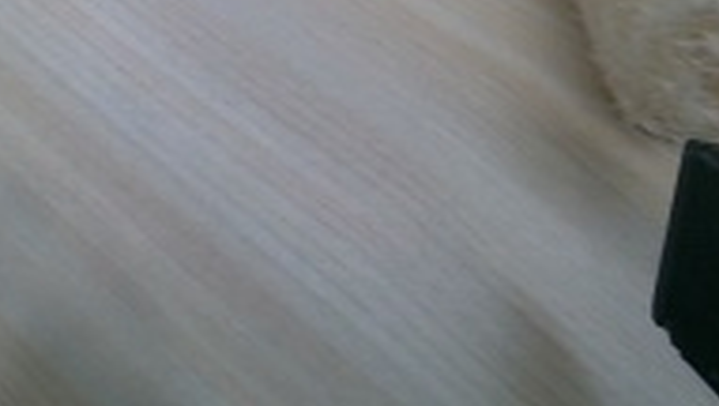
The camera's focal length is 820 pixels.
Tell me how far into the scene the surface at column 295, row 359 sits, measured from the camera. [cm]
11.3
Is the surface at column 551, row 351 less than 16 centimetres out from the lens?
yes
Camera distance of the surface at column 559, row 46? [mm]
139
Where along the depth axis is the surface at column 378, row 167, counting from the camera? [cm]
12.6
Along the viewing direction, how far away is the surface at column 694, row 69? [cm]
11.3
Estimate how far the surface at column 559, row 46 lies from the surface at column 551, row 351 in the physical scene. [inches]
2.0
